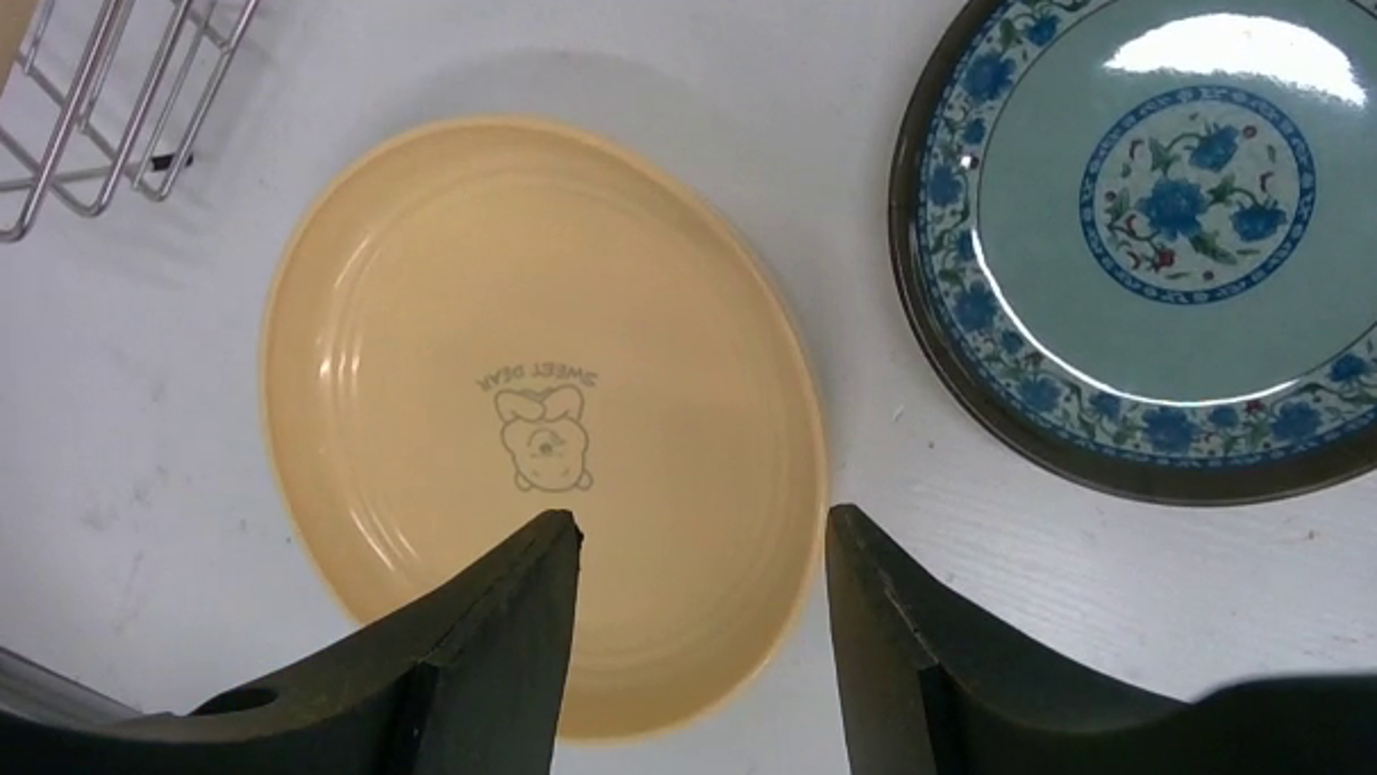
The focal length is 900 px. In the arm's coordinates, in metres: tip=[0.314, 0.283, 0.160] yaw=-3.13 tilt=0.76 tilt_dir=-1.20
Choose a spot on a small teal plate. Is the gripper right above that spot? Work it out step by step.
Small teal plate: at (1173, 203)
Going straight down, the gripper lands at: (852, 399)
Error right in the picture ≈ 0.084 m
Error up in the picture ≈ 0.055 m
Picture right, in the arm's axes = (cos(yaw), sin(yaw)) = (cos(-3.13), sin(-3.13)) = (-1.000, -0.012)
Picture up, in the arm's axes = (-sin(yaw), cos(yaw)) = (0.012, -1.000)
Move = error right × picture right + error up × picture up = 0.084 × (-1.000, -0.012) + 0.055 × (0.012, -1.000) = (-0.083, -0.056) m
Goal = tip + move = (0.314, 0.283) + (-0.083, -0.056) = (0.231, 0.227) m
Distance to move = √((-0.083)² + (-0.056)²) = 0.100 m
Lined up (within 0.02 m)? 0.100 ≥ 0.02, so no
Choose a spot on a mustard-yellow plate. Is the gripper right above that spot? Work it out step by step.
Mustard-yellow plate: at (516, 323)
Going straight down, the gripper lands at: (852, 399)
Error right in the picture ≈ -0.105 m
Error up in the picture ≈ 0.023 m
Picture right, in the arm's axes = (cos(yaw), sin(yaw)) = (cos(-3.13), sin(-3.13)) = (-1.000, -0.012)
Picture up, in the arm's axes = (-sin(yaw), cos(yaw)) = (0.012, -1.000)
Move = error right × picture right + error up × picture up = -0.105 × (-1.000, -0.012) + 0.023 × (0.012, -1.000) = (0.105, -0.022) m
Goal = tip + move = (0.314, 0.283) + (0.105, -0.022) = (0.419, 0.261) m
Distance to move = √(0.105² + (-0.022)²) = 0.107 m
Lined up (within 0.02 m)? 0.107 ≥ 0.02, so no
